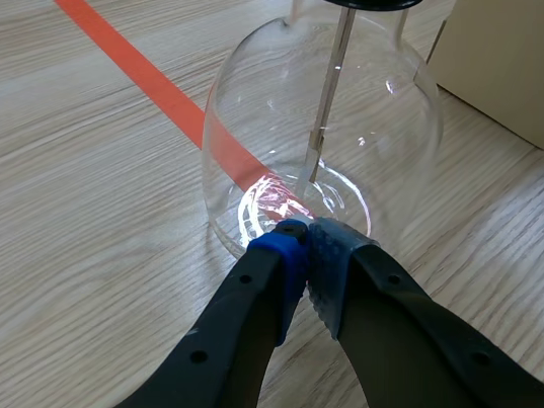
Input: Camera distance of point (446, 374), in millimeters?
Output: about 63 mm
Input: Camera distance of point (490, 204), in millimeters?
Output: about 218 mm
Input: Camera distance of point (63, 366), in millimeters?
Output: about 152 mm
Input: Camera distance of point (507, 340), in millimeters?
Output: about 169 mm
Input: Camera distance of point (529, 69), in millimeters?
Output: about 232 mm
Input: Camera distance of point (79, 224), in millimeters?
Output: about 193 mm
